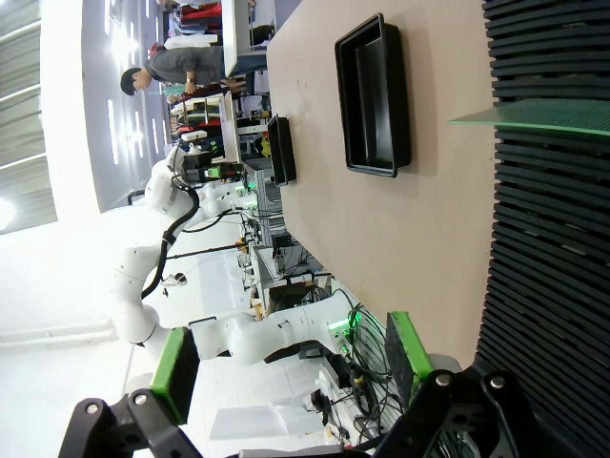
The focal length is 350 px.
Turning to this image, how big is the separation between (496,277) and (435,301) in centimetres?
13.8

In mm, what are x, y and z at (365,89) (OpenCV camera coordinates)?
(82, -205, 450)

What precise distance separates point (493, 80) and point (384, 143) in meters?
0.204

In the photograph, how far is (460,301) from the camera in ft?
1.112

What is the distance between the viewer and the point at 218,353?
39.53 inches

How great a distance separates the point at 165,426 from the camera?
0.080 m

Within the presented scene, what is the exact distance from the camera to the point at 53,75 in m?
3.008

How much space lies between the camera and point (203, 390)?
132.03 inches

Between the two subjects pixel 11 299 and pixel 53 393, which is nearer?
pixel 53 393

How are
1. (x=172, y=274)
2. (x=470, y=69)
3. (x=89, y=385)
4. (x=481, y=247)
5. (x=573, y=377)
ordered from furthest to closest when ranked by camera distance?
(x=89, y=385), (x=172, y=274), (x=481, y=247), (x=470, y=69), (x=573, y=377)

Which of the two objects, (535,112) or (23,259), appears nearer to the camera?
(535,112)

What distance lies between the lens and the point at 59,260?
3687 millimetres

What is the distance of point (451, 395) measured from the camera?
8.7 cm

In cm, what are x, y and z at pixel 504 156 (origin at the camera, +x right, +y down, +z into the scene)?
(14.7, -5.9, 22.5)

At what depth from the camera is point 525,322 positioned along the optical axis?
227mm

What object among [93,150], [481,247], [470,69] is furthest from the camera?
[93,150]

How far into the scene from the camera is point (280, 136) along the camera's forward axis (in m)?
0.876

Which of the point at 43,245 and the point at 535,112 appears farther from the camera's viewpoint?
the point at 43,245

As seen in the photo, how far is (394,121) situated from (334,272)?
1.399 feet

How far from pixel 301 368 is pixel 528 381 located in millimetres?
3675

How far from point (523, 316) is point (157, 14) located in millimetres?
10542

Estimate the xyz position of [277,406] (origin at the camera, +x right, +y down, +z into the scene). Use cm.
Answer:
(-11.9, 69.2, 128.2)

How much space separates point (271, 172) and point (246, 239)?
691mm
